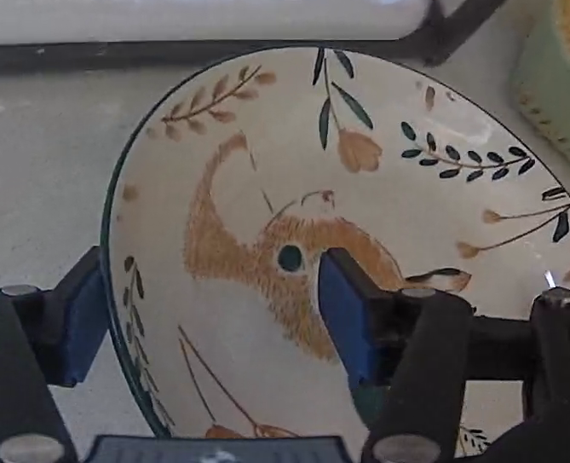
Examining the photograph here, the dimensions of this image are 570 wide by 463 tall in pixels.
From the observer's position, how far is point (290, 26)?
0.805 ft

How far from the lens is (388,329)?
0.12m

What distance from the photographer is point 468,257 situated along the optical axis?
21.6 cm

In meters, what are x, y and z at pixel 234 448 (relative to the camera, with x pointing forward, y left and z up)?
(0.066, 0.005, -0.024)

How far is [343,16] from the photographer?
0.25m

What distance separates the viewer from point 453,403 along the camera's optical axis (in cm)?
7.7

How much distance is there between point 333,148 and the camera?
0.20m

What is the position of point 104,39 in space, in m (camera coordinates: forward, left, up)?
(0.219, 0.066, 0.069)

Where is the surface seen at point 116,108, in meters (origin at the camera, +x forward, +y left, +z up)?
(0.228, 0.062, 0.045)

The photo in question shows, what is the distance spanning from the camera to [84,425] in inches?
7.75

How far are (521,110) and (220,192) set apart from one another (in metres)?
0.18

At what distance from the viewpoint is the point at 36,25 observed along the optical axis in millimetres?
209

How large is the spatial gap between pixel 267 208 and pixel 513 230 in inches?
3.43

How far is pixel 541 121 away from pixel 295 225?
153 millimetres

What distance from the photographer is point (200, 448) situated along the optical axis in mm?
66

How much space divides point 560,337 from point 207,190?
115 millimetres

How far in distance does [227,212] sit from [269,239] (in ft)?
0.06

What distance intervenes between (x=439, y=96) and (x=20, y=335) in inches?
6.31
